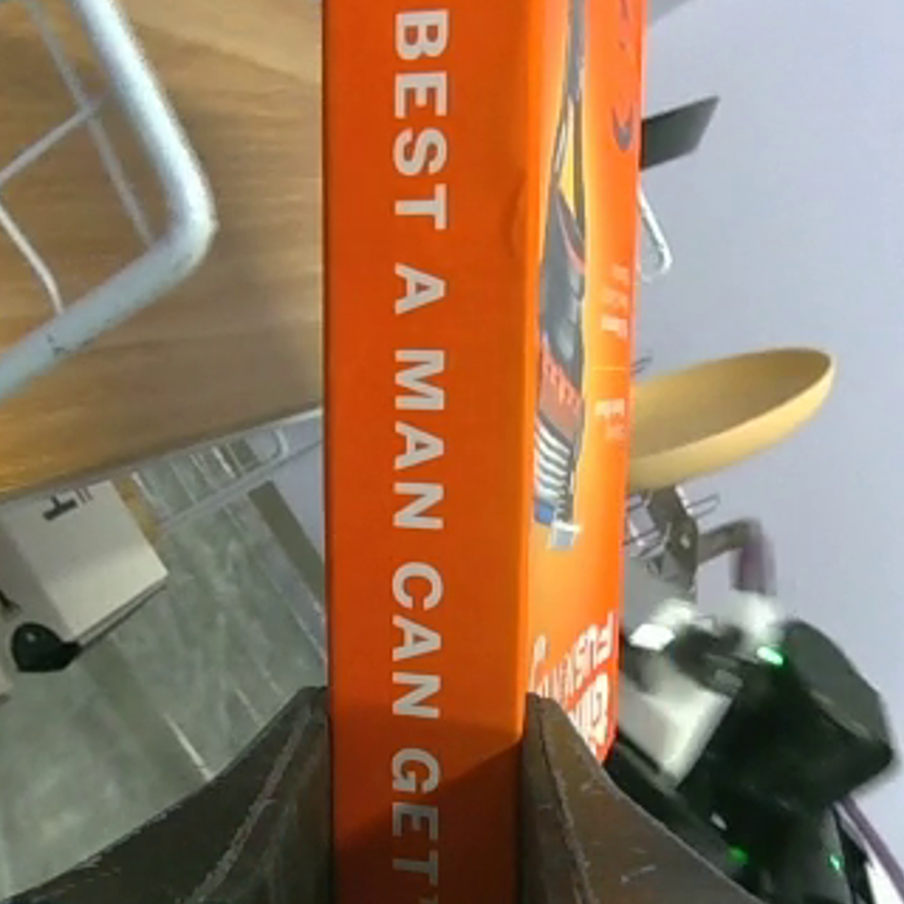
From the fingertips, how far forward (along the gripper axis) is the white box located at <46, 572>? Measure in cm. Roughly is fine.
Approximately 14 cm
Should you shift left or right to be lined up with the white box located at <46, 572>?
Left
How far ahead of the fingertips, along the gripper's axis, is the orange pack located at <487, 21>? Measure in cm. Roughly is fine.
Approximately 3 cm
